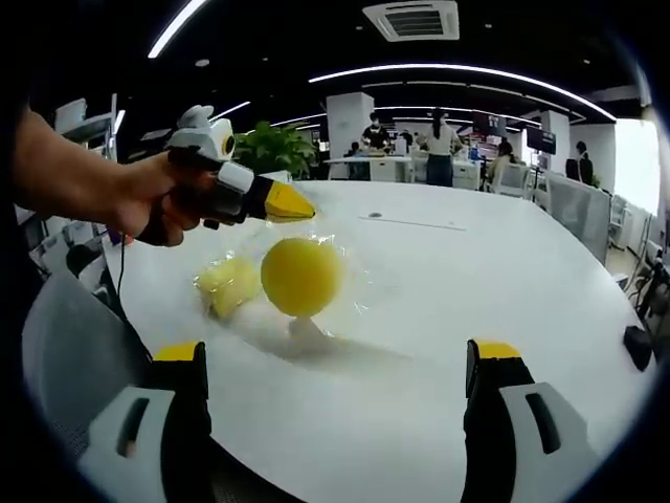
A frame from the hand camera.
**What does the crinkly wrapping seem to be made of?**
It seems to be made of clear plastic.

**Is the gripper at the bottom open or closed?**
The gripper is open, with its two jaws wide apart.

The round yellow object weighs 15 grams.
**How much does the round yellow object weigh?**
15 grams

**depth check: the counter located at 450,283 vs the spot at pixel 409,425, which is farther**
the counter located at 450,283

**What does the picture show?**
A wide-angle view of an office shows a hand holding a yellow-tipped device over a white table with a round yellow object and clear crinkly wrapping, while people stand and sit in the background.

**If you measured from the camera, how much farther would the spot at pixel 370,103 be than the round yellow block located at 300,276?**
484.2 cm

